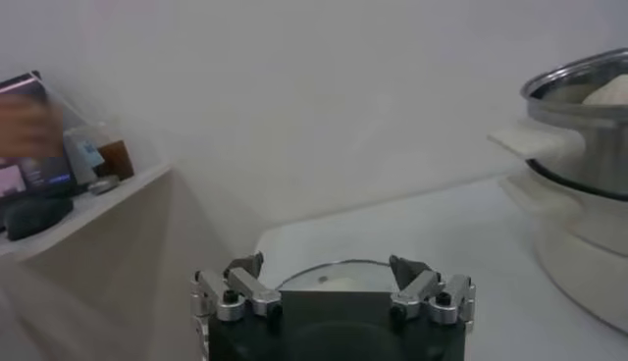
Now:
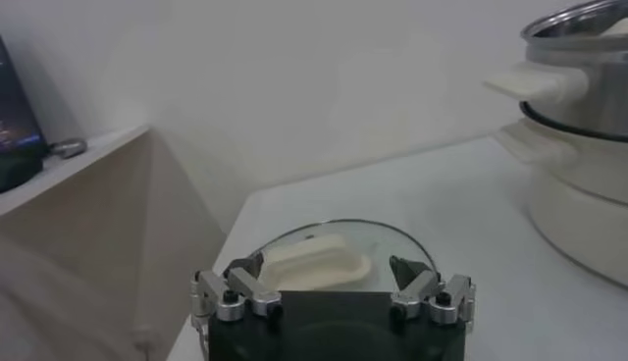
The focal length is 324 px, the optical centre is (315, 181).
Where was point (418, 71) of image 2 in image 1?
[427, 115]
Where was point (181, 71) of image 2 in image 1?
[203, 115]
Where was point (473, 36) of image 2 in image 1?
[480, 83]
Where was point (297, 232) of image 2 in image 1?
[311, 273]
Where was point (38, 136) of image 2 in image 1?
[69, 175]
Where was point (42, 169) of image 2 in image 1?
[73, 208]
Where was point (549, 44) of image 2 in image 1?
[547, 106]
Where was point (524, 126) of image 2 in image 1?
[529, 177]
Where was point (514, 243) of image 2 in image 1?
[526, 290]
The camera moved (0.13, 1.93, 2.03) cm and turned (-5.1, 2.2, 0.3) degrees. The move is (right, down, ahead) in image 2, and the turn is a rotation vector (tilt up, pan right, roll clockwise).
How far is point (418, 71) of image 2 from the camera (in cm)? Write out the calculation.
In image 1: (427, 115)
Lens distortion: small
With the camera's turn undone = (427, 115) rotated by (5.1, -2.2, -0.3) degrees = (415, 85)
Disparity in y = 85 - 71 = 14 px
Pixels from centre = 85 - 181 = -96 px
Depth = (focal length * move down - pixels from centre * move ahead) / disparity = (324 * 1.93 - (-96) * 2.03) / 14 = (625.32 - (-194.88)) / 14 = 820.2 / 14 = 58.6 cm
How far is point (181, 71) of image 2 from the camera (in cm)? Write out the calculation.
In image 1: (203, 115)
Lens distortion: small
With the camera's turn undone = (203, 115) rotated by (5.1, -2.2, -0.3) degrees = (186, 84)
Disparity in y = 84 - 71 = 13 px
Pixels from centre = 84 - 181 = -97 px
Depth = (focal length * move down - pixels from centre * move ahead) / disparity = (324 * 1.93 - (-97) * 2.03) / 13 = (625.32 - (-196.91)) / 13 = 822.23 / 13 = 63.2 cm
